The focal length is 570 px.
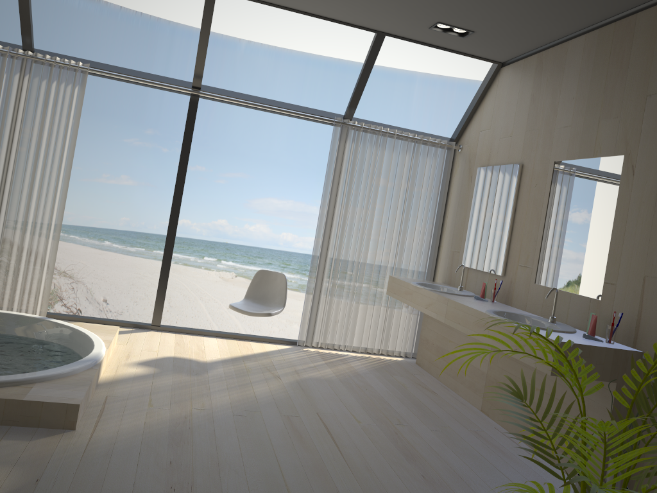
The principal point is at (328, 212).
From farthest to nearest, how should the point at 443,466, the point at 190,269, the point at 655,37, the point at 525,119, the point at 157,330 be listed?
the point at 190,269 → the point at 157,330 → the point at 525,119 → the point at 655,37 → the point at 443,466

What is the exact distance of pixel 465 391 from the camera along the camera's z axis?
435cm

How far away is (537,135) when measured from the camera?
421 centimetres

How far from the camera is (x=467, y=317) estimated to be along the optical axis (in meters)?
3.72

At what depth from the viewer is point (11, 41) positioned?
501 inches

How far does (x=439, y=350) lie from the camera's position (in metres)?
4.85

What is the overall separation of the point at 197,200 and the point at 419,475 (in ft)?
42.1

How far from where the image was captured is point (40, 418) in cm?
266

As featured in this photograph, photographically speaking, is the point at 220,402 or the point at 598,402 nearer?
the point at 598,402

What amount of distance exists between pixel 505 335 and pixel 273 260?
13.8 metres

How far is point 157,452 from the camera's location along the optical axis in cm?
261

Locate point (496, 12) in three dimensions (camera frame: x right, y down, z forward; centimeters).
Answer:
(114, -135, 384)

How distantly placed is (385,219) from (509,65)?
1703 millimetres

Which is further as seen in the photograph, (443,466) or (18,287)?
(18,287)

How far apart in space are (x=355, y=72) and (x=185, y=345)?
477 inches

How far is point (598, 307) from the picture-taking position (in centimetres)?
333

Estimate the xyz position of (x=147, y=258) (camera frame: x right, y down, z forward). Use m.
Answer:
(-4.67, 1.18, 14.64)

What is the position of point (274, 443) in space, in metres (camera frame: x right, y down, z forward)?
(-0.28, 1.19, 2.93)

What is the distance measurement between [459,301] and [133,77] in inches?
123

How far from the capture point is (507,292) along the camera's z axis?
14.0 ft

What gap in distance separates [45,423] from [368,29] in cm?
353

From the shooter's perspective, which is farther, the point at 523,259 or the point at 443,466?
the point at 523,259

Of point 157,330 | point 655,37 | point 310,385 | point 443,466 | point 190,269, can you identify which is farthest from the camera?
point 190,269
